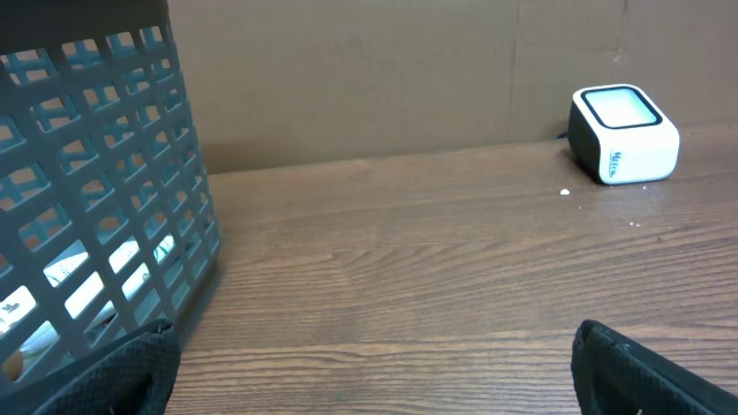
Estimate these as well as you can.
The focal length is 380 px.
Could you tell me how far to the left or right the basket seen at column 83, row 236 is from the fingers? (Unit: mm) About 161 mm to the left, I think.
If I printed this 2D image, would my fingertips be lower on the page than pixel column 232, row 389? No.
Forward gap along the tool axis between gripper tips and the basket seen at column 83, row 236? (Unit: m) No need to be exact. That'd be 0.11 m.
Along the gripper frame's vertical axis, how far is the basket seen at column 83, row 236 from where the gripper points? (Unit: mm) It's 34 mm down in the gripper's frame.
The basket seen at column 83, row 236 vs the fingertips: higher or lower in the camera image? The basket seen at column 83, row 236 is higher in the camera image.
